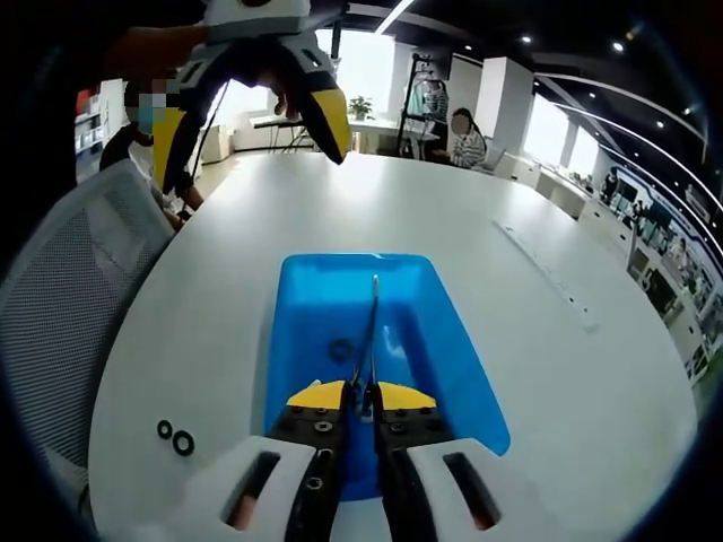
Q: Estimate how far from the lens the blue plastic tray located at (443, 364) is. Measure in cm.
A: 15.7
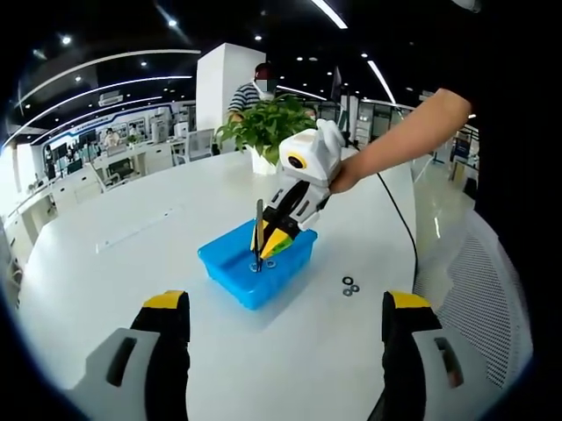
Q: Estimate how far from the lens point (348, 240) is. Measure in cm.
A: 37.9
